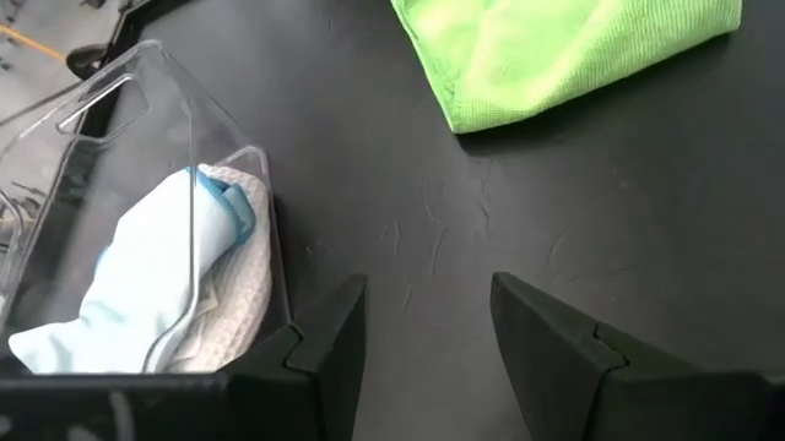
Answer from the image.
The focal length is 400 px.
end effector aim correction toward the green towel near (516, 54) - 6.2 cm to the right and 7.0 cm up
fingertip advance needed to reach the green towel near (516, 54) - 16.0 cm
left or right from the gripper to the light blue towel near (120, 338) - Left
the light blue towel near (120, 338) distance along gripper axis - 9.5 cm
